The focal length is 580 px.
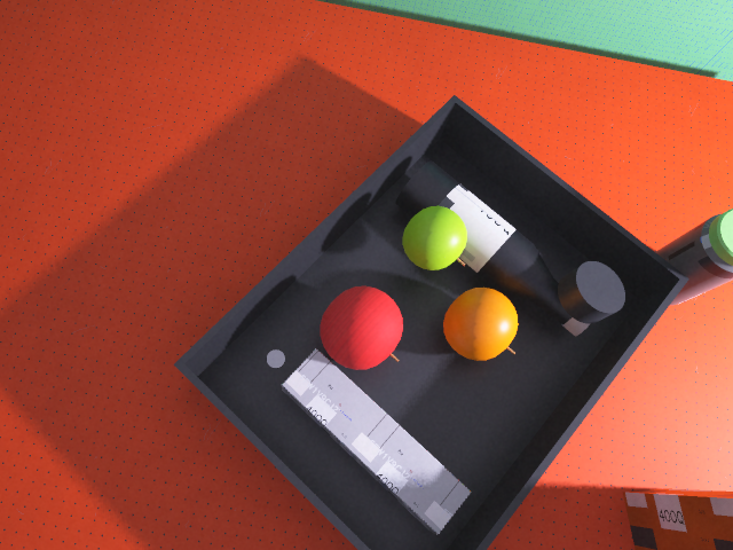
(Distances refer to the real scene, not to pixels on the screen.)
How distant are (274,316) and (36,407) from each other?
0.247 meters

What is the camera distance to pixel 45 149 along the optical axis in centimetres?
63.9

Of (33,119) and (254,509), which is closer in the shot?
(254,509)

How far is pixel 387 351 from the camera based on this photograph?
54.6 centimetres

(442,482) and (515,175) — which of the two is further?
(515,175)

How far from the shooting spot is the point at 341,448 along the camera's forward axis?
0.570 meters

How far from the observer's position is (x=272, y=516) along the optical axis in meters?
0.546

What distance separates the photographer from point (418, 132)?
2.006ft

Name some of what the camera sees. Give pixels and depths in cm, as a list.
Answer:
- jar (720, 250): 54.4 cm
- cap (591, 292): 57.1 cm
- bottle (489, 242): 59.6 cm

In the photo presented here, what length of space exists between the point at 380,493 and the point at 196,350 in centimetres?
22.4

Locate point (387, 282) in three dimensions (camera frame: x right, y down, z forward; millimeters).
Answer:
(23, 8, 631)

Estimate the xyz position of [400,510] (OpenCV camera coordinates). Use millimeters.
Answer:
(32, 224, 558)

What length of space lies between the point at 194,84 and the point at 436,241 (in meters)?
0.363

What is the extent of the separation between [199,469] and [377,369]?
19.9 cm

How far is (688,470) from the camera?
60.5 cm

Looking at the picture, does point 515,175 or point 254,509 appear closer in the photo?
point 254,509

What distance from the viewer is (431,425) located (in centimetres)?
58.7

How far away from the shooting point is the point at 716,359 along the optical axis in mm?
648
